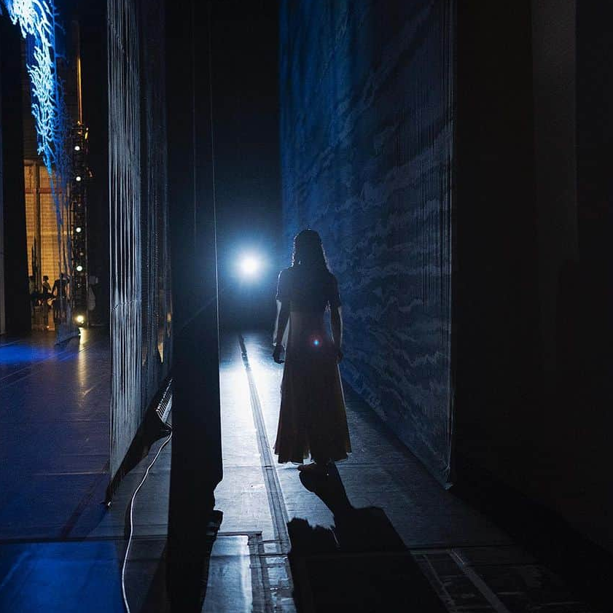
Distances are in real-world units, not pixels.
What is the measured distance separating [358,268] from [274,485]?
398 centimetres

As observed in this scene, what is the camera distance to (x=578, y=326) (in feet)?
11.1

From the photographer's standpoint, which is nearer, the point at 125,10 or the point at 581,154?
the point at 581,154

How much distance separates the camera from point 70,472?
188 inches

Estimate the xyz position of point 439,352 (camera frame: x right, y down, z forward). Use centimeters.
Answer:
(91, 32, 466)

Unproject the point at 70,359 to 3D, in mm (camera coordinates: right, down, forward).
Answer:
(-4166, 939, 11744)

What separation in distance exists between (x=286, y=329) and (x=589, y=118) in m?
2.66

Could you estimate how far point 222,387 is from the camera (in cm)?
909

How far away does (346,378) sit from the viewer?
9722 mm

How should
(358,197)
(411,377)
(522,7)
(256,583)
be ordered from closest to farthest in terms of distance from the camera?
(256,583) → (522,7) → (411,377) → (358,197)

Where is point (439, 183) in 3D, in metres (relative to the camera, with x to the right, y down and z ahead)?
(0.91, -0.84, 4.64)

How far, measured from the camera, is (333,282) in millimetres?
4878

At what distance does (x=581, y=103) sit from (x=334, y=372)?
2.34m

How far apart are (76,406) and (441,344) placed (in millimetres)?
4465

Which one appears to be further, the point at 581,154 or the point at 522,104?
the point at 522,104

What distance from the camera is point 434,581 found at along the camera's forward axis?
119 inches

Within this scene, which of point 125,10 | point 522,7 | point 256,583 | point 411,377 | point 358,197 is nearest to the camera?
point 256,583

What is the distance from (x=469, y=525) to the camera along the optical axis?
377 cm

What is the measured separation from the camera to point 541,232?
379cm

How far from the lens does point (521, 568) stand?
317 cm

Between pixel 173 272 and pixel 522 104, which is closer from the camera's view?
pixel 173 272

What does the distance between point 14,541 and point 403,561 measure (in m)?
2.00

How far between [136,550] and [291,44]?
48.2ft
